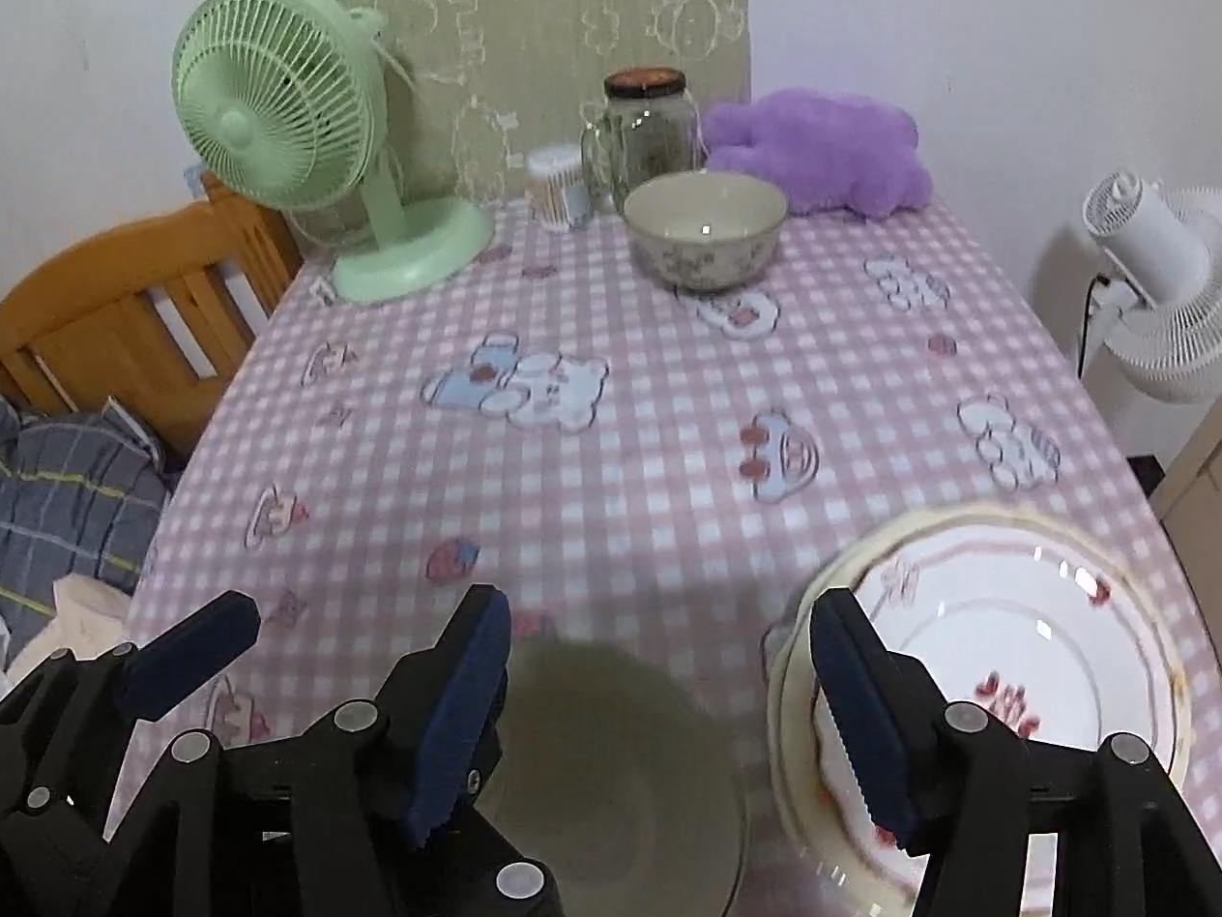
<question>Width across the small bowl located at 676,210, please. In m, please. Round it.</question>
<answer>0.10 m</answer>
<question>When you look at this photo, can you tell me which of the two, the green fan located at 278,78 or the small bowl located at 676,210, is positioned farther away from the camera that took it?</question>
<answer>The small bowl</answer>
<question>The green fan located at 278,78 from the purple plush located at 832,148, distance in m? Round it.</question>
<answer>0.47 m</answer>
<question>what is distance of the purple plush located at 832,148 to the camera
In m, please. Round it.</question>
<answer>0.49 m</answer>
